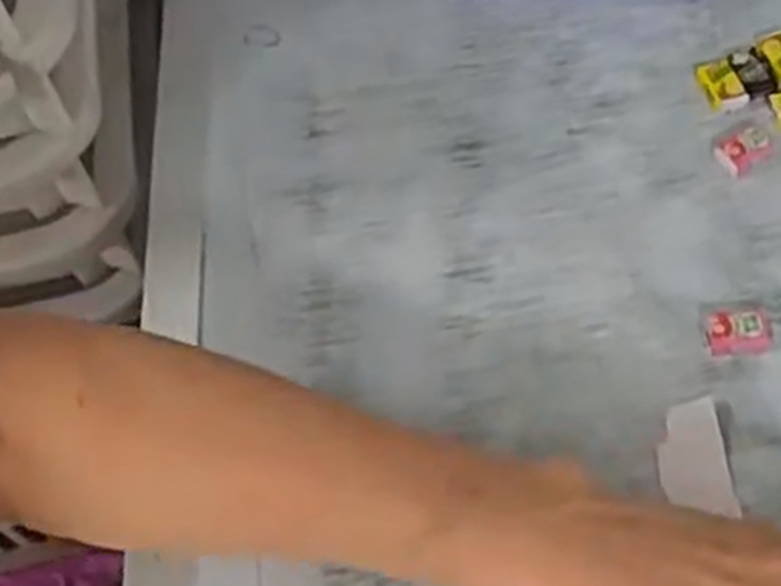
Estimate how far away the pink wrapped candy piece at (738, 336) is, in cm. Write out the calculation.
Edge pixels: (704, 332), (772, 332)
Actual span ≈ 2.8 cm
Apparent span = 772 - 704 = 68 px
Focal length ≈ 1050 px
Depth = focal length × actual span / apparent span = 1050 × 2.8 / 68 = 43.2 cm
